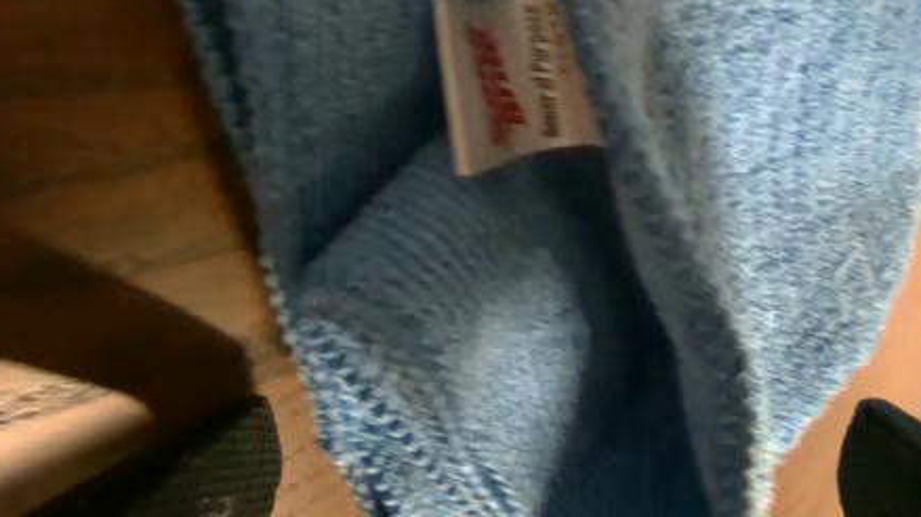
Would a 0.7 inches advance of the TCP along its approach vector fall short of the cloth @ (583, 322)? No
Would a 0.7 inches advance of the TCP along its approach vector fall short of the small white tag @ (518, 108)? No
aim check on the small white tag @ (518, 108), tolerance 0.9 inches No
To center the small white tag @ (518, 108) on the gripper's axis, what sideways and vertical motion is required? Left 0.1 inches, then up 1.8 inches
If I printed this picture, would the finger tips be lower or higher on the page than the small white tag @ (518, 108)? Lower
